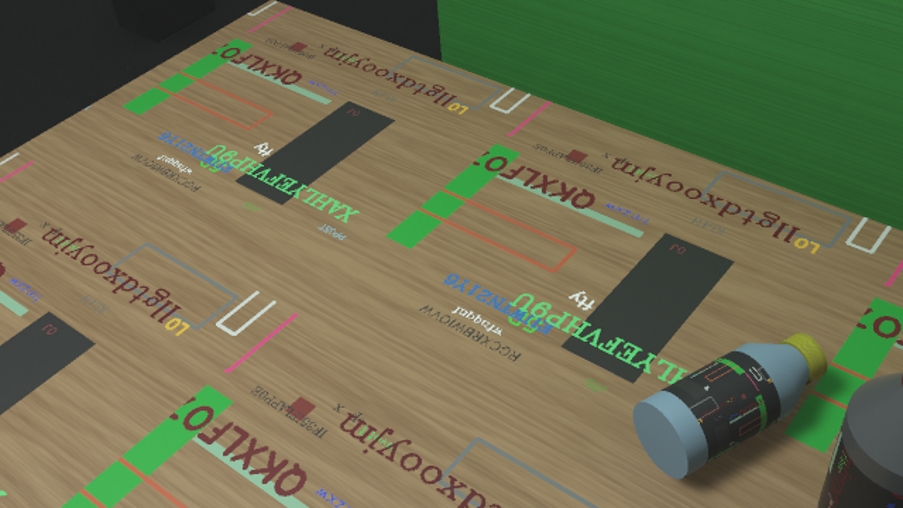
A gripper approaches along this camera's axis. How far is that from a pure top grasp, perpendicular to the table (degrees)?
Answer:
approx. 48 degrees
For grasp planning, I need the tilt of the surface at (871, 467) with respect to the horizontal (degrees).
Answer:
approx. 89 degrees
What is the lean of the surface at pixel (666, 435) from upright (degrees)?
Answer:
approx. 0 degrees
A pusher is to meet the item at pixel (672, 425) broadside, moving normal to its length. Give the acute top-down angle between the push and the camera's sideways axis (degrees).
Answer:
approx. 62 degrees
